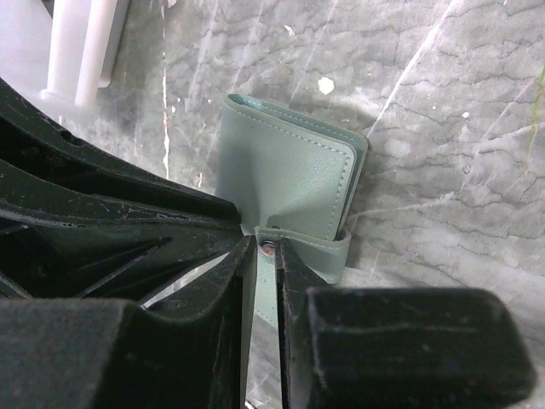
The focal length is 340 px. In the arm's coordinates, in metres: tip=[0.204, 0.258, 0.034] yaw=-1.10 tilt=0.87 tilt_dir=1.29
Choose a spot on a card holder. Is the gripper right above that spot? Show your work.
Card holder: pixel (290, 166)
Where the gripper would land: (281, 235)
Offset right in the picture ≈ 0.006 m
Offset up in the picture ≈ 0.033 m
Picture right, in the arm's axes = (cos(yaw), sin(yaw)) = (cos(-1.10), sin(-1.10)) = (0.454, -0.891)
Picture up, in the arm's axes = (-sin(yaw), cos(yaw)) = (0.891, 0.454)
Move = offset right × picture right + offset up × picture up = 0.006 × (0.454, -0.891) + 0.033 × (0.891, 0.454) = (0.032, 0.010) m
Goal = tip + move = (0.204, 0.258) + (0.032, 0.010) = (0.236, 0.268) m
Length of the move = √(0.032² + 0.010²) = 0.034 m
Lined up (within 0.02 m)? 0.034 ≥ 0.02, so no
